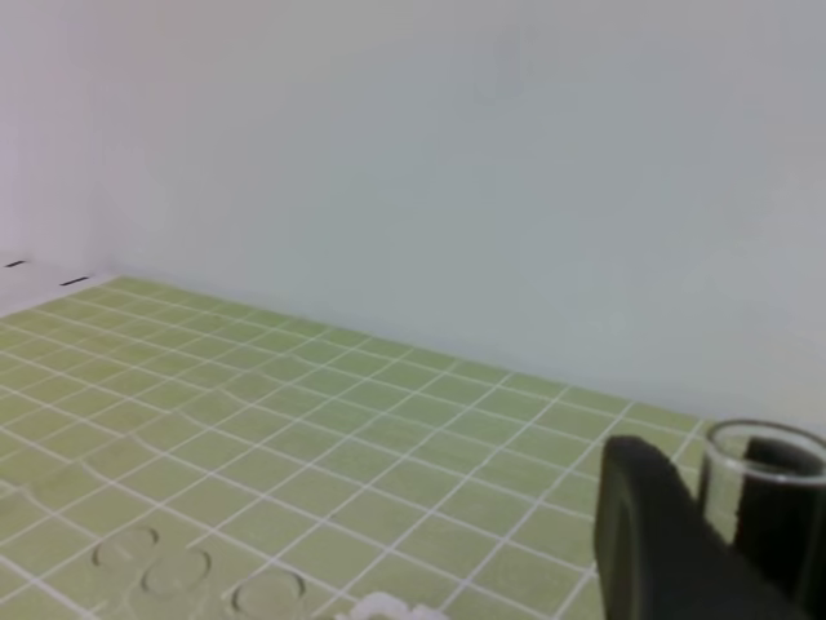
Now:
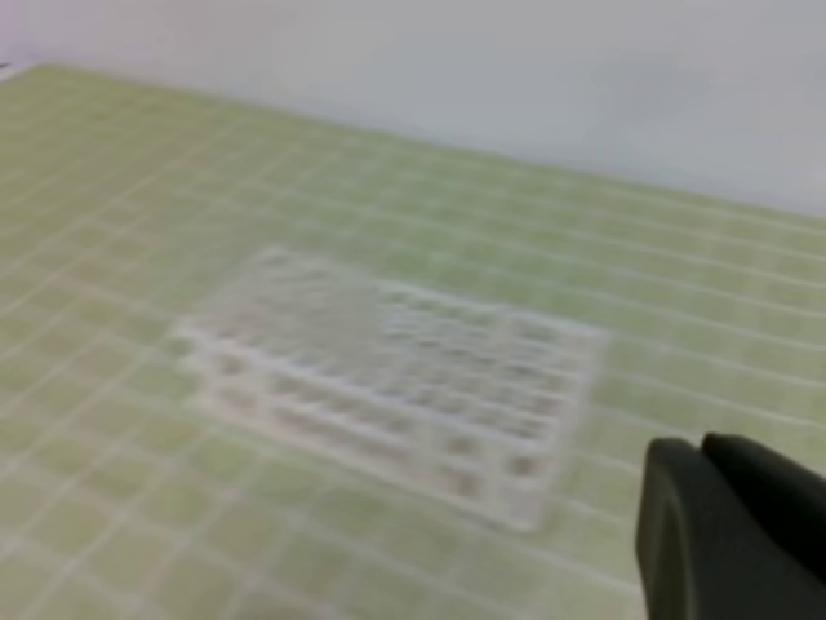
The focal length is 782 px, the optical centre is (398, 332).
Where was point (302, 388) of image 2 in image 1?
out of view
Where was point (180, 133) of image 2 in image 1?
[292, 361]
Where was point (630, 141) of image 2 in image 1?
out of view
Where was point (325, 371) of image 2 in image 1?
out of view
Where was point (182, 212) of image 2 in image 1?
[273, 476]
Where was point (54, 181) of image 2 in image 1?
[116, 416]
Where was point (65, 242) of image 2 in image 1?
[96, 512]
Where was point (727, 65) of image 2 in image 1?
out of view
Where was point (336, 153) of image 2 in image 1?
[500, 399]
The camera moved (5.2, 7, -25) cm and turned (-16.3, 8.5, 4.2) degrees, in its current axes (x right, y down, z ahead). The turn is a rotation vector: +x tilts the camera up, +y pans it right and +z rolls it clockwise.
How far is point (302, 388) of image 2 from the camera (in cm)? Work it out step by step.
In image 1: out of view, so can't triangulate
Depth ≈ 46.6 cm
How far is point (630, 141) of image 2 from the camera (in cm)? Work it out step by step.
In image 1: out of view, so can't triangulate
Depth ≈ 73.4 cm
